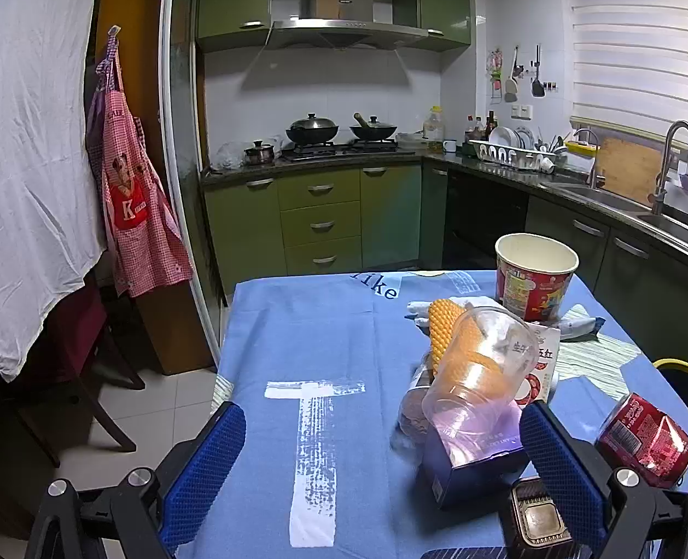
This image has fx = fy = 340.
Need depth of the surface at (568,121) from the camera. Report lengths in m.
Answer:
1.392
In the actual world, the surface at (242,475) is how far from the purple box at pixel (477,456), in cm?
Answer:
21.8
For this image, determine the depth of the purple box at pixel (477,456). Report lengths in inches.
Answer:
7.9
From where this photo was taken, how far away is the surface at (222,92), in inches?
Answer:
73.7
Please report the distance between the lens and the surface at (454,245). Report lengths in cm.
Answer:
176.5
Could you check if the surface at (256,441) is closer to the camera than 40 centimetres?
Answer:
Yes
